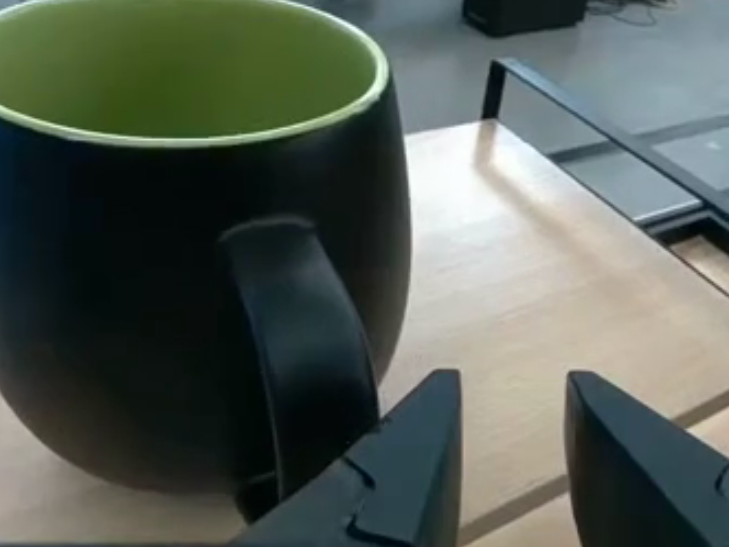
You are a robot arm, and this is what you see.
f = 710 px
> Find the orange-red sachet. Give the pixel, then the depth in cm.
I don't see an orange-red sachet.
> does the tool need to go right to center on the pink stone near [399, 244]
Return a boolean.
I'd need a view that shows the pink stone, and this one doesn't.
